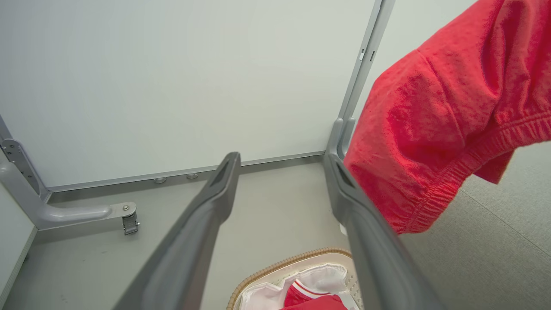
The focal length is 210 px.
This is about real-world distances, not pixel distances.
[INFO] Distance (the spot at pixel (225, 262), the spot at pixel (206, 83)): 43.9 cm
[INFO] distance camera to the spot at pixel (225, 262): 50.4 cm
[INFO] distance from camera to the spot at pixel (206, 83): 52.8 cm
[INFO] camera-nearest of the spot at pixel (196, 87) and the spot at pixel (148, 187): The spot at pixel (196, 87)
